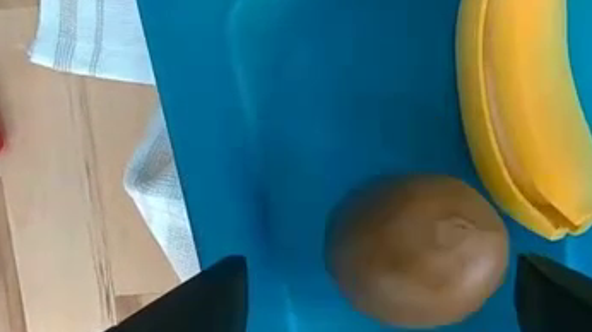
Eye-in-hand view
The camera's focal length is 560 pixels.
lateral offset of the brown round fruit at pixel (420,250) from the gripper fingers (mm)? right 12 mm
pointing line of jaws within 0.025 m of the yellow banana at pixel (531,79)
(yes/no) no
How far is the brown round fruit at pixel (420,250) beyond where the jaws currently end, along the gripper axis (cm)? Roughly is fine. around 4 cm
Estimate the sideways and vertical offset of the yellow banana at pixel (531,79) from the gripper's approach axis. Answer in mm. right 48 mm, up 26 mm
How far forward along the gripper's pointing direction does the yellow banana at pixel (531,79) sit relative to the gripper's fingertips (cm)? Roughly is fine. around 7 cm
